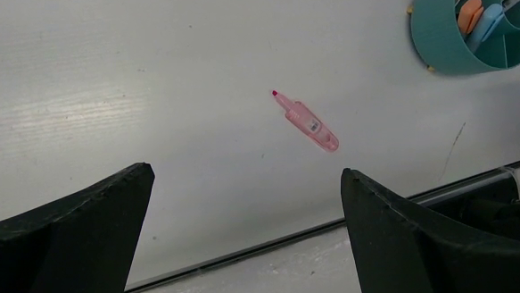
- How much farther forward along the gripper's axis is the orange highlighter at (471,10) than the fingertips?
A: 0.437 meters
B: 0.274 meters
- B
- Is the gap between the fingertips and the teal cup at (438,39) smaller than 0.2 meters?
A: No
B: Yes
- A
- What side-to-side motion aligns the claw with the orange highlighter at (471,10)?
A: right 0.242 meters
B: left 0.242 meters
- A
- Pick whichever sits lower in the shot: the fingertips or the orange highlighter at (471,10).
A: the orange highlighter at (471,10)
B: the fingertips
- B
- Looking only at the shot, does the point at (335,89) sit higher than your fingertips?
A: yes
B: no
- A
